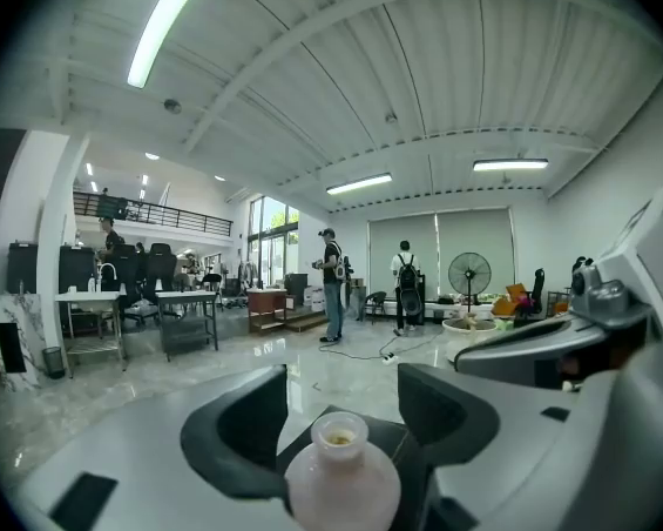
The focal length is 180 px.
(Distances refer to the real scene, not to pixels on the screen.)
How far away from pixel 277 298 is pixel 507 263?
530.3 cm

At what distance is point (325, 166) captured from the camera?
312.5cm

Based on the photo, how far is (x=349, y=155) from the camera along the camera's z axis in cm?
280.7

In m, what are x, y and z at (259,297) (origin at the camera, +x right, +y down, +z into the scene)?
(-1.338, 0.589, 3.175)

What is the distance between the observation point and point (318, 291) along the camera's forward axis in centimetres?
496.5

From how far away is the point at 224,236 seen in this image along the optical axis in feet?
20.087

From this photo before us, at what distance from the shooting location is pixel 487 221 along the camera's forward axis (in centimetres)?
332.7

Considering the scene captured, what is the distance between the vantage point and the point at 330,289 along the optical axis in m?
2.763

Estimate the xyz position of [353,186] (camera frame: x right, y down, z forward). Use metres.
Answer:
(0.384, -1.433, 3.046)

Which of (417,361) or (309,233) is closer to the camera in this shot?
(417,361)

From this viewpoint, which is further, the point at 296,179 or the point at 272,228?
the point at 272,228

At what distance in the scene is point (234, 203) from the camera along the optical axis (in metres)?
6.043

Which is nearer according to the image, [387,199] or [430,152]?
[430,152]

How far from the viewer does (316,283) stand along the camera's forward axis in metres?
5.524

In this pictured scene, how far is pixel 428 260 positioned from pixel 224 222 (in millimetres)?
6810

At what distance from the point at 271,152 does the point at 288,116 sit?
32.88 inches

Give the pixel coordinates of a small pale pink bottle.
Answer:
[339, 498]

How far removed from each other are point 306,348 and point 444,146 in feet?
12.257
